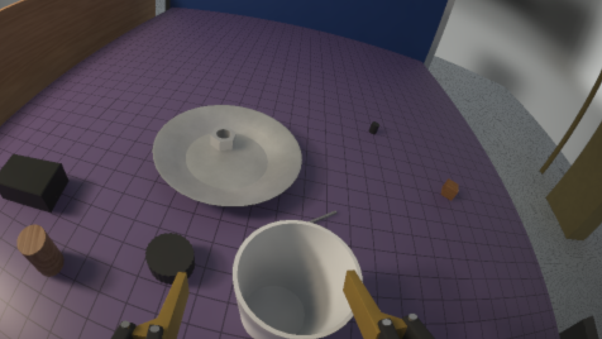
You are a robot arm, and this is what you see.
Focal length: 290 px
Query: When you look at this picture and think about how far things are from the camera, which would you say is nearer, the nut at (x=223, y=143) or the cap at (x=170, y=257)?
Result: the cap
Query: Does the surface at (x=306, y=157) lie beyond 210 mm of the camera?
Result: yes
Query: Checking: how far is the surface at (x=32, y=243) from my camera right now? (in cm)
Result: roughly 16.9 cm
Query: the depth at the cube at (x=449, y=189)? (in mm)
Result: roughly 423 mm
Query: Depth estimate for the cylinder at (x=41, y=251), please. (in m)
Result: roughly 0.171 m
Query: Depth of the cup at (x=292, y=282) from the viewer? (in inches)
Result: roughly 10.2 in
